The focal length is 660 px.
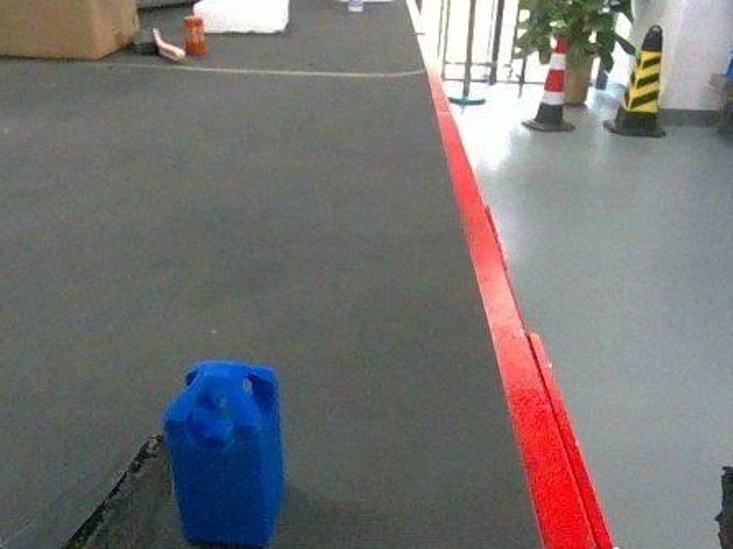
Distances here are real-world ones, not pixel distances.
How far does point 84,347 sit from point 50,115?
2.360ft

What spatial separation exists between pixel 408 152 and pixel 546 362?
0.522m

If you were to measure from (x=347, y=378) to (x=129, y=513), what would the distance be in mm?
386

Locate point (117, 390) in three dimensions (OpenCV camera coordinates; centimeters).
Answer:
(-17.1, 8.0, 45.1)

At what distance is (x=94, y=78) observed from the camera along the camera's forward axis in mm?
1323

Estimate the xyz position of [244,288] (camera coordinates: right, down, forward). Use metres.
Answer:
(-0.109, 0.013, 0.586)

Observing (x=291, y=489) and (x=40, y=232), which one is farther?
(x=40, y=232)

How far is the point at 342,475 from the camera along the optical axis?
38.0cm

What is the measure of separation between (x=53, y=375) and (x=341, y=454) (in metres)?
0.219

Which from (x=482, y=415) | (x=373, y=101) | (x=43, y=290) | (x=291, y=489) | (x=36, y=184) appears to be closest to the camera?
(x=291, y=489)

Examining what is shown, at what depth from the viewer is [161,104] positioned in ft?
3.767

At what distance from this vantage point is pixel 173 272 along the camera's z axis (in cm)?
61.0

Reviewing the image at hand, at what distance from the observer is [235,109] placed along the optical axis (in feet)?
3.691

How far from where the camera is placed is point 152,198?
77.3 centimetres

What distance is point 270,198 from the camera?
784 mm

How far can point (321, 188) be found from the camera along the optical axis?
0.817m

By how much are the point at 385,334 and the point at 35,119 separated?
82.1 cm

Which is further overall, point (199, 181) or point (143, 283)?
point (199, 181)

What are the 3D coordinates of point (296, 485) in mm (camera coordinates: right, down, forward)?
(-40, 120, 373)

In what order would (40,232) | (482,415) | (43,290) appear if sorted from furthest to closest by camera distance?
1. (40,232)
2. (43,290)
3. (482,415)

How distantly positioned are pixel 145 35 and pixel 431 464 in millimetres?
1525

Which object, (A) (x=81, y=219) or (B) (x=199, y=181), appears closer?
(A) (x=81, y=219)

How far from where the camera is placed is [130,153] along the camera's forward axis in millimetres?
921
